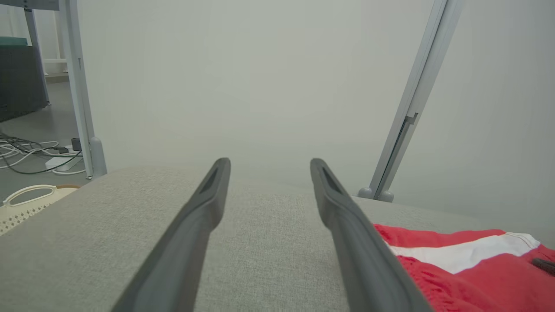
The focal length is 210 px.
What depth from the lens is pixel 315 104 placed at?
2.097 ft

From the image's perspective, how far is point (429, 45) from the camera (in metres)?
0.547

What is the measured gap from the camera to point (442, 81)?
22.48 inches

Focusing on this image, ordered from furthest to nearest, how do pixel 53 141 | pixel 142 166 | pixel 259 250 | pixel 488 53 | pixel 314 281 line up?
pixel 53 141
pixel 488 53
pixel 142 166
pixel 259 250
pixel 314 281

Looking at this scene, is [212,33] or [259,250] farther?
[212,33]

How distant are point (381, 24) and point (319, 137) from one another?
1.129 feet

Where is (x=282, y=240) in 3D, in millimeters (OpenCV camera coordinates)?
(8, 120, 274)

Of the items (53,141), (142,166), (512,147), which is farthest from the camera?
(53,141)

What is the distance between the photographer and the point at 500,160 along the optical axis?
624mm

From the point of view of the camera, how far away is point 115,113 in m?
0.748

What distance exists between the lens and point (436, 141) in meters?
0.631

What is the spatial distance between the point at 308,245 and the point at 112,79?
2.693 feet

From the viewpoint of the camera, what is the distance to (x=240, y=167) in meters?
0.753

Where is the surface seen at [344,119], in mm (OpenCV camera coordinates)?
(206, -87, 644)

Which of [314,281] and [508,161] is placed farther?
[508,161]

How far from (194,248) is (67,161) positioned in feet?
4.617

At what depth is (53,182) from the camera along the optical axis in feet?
3.018

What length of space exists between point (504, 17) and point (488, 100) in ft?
0.691

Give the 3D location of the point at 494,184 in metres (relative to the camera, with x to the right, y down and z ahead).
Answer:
(0.698, 0.117, 0.652)

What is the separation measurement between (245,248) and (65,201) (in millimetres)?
290

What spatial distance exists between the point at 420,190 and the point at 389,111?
30.3cm

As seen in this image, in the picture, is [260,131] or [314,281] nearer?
[314,281]

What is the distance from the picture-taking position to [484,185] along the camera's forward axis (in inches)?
25.91
